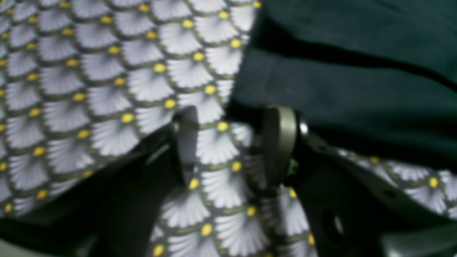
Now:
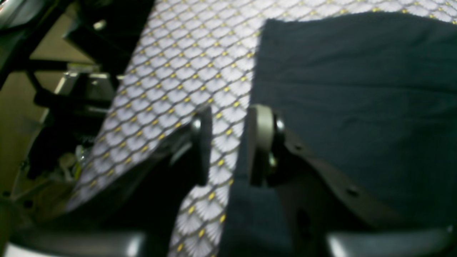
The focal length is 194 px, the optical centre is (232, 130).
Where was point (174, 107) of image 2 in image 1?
[71, 31]
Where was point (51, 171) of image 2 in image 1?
out of view
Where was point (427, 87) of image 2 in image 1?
out of view
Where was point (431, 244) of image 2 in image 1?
on the gripper
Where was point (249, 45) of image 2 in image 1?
out of view
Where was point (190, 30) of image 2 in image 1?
out of view
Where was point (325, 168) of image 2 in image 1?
on the gripper
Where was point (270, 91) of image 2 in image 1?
[258, 50]
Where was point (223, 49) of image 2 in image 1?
out of view
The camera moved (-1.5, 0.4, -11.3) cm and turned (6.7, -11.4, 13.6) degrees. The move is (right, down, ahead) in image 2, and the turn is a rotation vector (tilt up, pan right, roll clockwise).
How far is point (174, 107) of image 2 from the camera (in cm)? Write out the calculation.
Match in image 1: (71, 31)
Lens distortion: small
With the camera's turn undone = (71, 31) rotated by (-6.7, 11.4, -13.6) degrees = (119, 98)
Shift in x = 119 - 174 = -55 px
Pixels from centre = 119 - 232 = -113 px
Depth = (focal length * move right - pixels from centre * move ahead) / shift = (194 * (-1.5) - (-113) * (-11.3)) / (-55) = (-291 - 1276.9) / (-55) = -1567.9 / (-55) = 28.5 cm
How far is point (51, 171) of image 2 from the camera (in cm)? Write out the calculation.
Match in image 1: out of view, so can't triangulate
Estimated depth ≈ 83.2 cm
